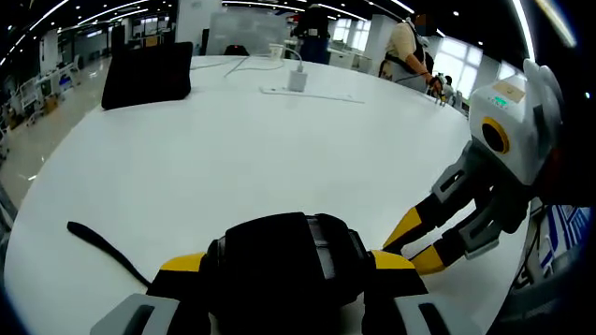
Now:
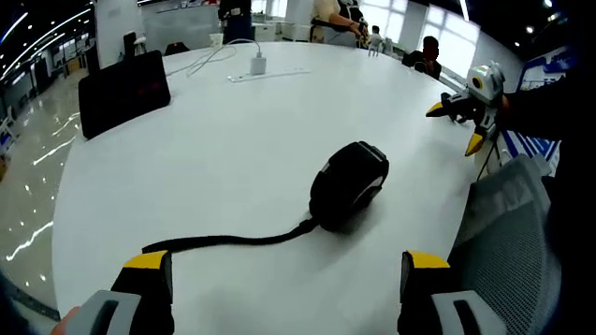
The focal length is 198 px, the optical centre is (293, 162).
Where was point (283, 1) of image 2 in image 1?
[365, 34]
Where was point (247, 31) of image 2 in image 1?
[321, 54]
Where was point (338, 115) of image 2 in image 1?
[365, 157]
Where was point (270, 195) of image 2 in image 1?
[200, 232]
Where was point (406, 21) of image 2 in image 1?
[478, 76]
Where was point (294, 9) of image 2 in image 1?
[373, 44]
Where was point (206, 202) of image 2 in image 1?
[138, 207]
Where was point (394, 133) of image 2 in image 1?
hidden
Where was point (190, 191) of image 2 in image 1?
[135, 189]
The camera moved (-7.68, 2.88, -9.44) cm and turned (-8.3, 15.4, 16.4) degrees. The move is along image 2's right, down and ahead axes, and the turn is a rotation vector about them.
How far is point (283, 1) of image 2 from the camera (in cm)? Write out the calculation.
Match in image 1: (365, 34)
Lens distortion: too large to triangulate
Depth ~ 473.7 cm
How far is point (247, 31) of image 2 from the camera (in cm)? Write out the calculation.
Match in image 1: (321, 54)
Lens distortion: too large to triangulate
Depth ~ 238.1 cm
